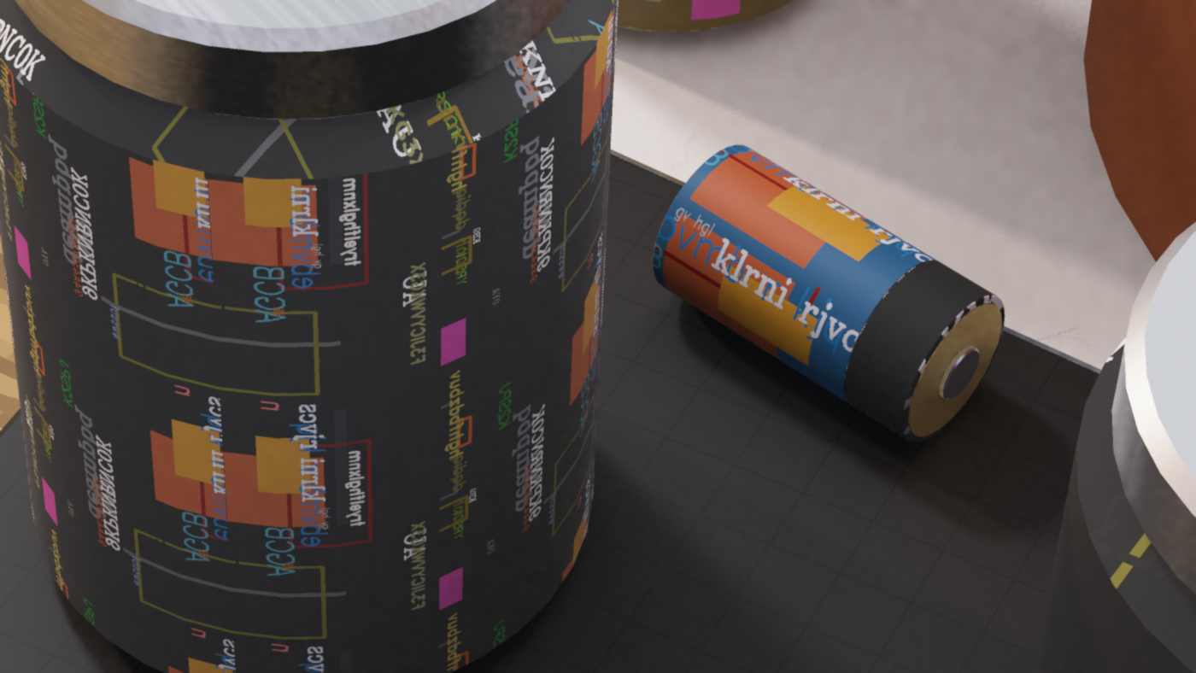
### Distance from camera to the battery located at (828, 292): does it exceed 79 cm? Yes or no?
No.

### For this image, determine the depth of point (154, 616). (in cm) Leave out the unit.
53.0

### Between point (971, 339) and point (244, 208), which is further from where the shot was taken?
point (971, 339)

